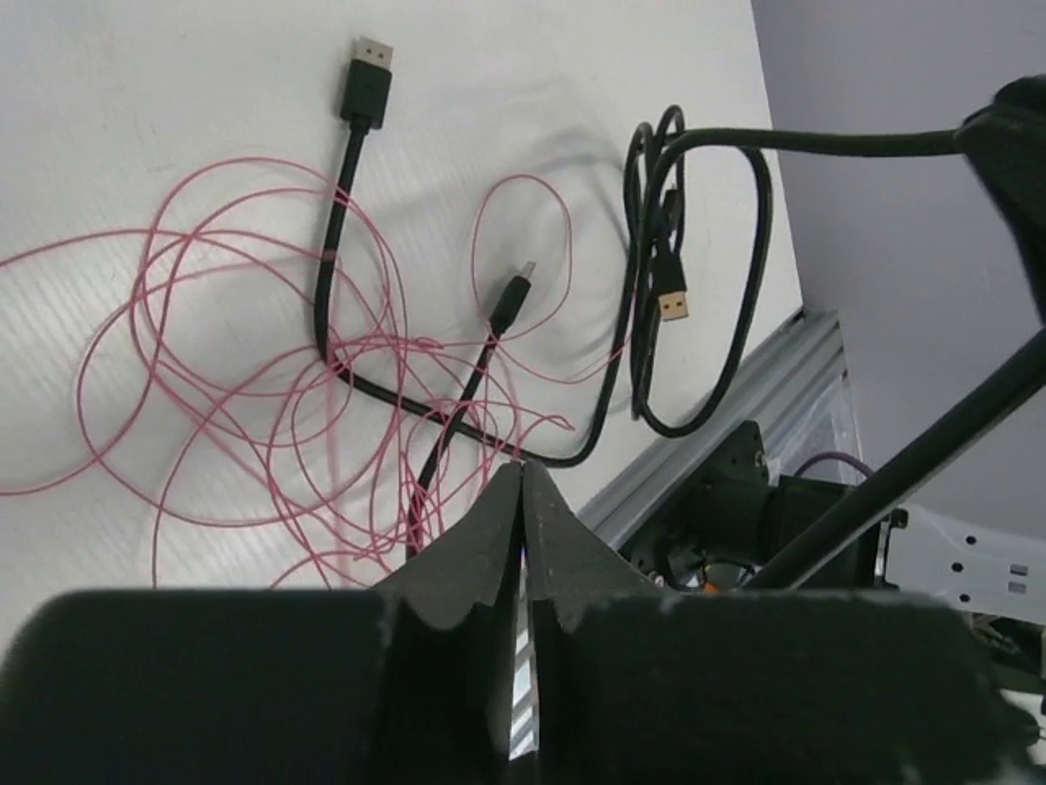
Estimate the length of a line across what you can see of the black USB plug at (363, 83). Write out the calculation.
Real span ≈ 1.9 cm
Opposite edges: (347, 80), (389, 88)
Apparent span = √((389 − 347)² + (88 − 80)²) = 43 px
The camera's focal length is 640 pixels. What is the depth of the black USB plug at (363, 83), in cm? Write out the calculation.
Depth = focal length × real span / apparent span = 640 × 1.9 / 43 = 28.3 cm
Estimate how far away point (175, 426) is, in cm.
26.2
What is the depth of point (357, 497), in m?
0.321
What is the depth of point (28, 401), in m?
0.229
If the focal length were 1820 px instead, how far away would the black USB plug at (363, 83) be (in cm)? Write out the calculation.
Depth = focal length × real span / apparent span = 1820 × 1.9 / 43 = 80.4 cm
